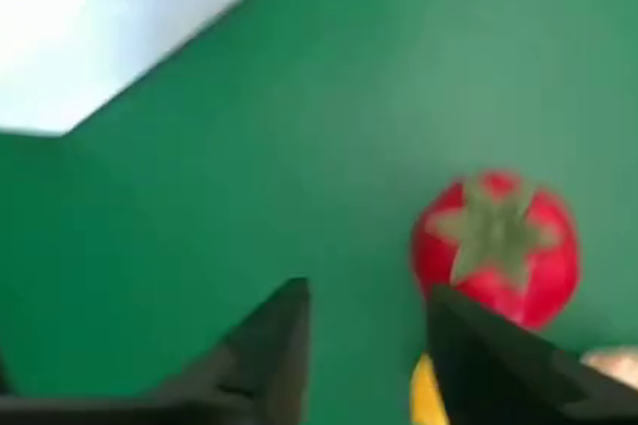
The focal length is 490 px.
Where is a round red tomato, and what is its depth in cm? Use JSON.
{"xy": [493, 237], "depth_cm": 18.4}
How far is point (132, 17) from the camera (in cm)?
23.2
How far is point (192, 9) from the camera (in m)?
0.255
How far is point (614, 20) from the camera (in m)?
0.232
